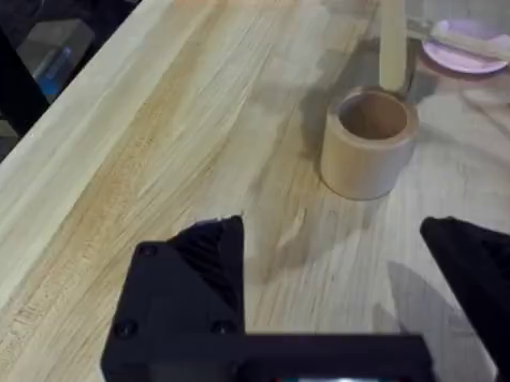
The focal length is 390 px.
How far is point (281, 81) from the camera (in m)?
0.367
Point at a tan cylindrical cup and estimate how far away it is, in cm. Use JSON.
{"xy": [370, 129], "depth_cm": 28.8}
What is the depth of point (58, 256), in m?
0.278
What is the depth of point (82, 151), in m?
0.335
